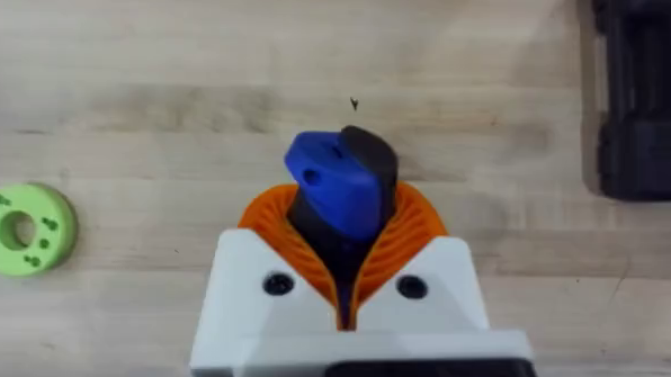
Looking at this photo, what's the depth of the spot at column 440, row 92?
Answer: 41.3 centimetres
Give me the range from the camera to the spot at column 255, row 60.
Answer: 41.7 centimetres
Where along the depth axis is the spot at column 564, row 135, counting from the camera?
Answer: 41.0 centimetres
